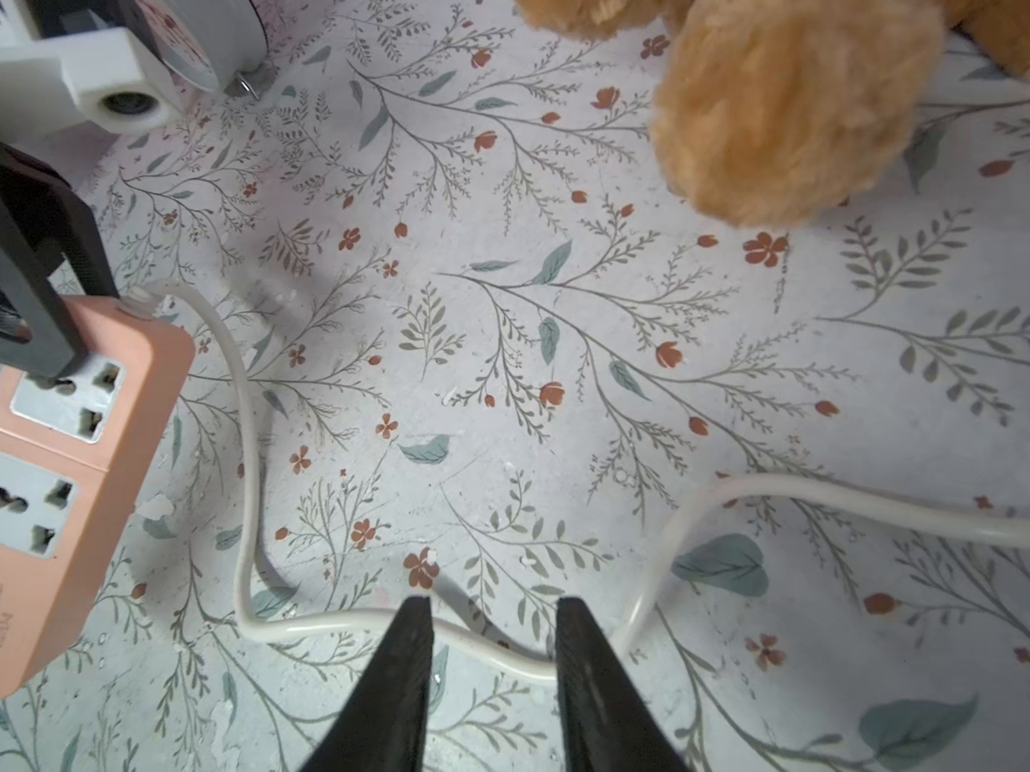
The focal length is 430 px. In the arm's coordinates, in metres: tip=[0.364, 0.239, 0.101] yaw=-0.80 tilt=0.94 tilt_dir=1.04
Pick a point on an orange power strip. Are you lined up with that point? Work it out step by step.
Orange power strip: pixel (33, 496)
Where the gripper would land if lowered straight down: (568, 609)
Offset right in the picture ≈ -0.191 m
Offset up in the picture ≈ 0.035 m
Picture right, in the arm's axes = (cos(yaw), sin(yaw)) = (cos(-0.80), sin(-0.80)) = (0.697, -0.717)
Picture up, in the arm's axes = (-sin(yaw), cos(yaw)) = (0.717, 0.697)
Move = offset right × picture right + offset up × picture up = -0.191 × (0.697, -0.717) + 0.035 × (0.717, 0.697) = (-0.108, 0.161) m
New position = tip + move = (0.364, 0.239) + (-0.108, 0.161) = (0.256, 0.400) m
Distance to move = √((-0.108)² + 0.161²) = 0.194 m
Lined up (within 0.02 m)? 0.194 ≥ 0.02, so no
